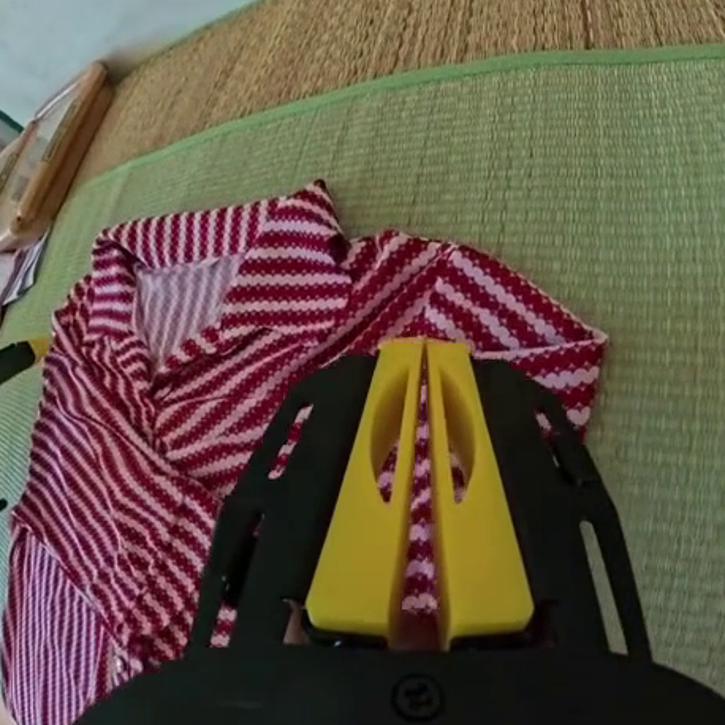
In the depth comparison of pixel <689, 420> and pixel <72, 326>, the closer one is pixel <689, 420>.
From the viewpoint, pixel <117, 258> is farther than pixel <428, 11> by approximately 6.3 centimetres.
Pixel <174, 263> sits 29.4 centimetres from the camera.
From the camera's viewpoint, the closer of pixel <141, 494> and pixel <105, 409> is pixel <141, 494>.
Measured in 3D, the distance from pixel <117, 258> to pixel <105, 409> is 11.7 centimetres.
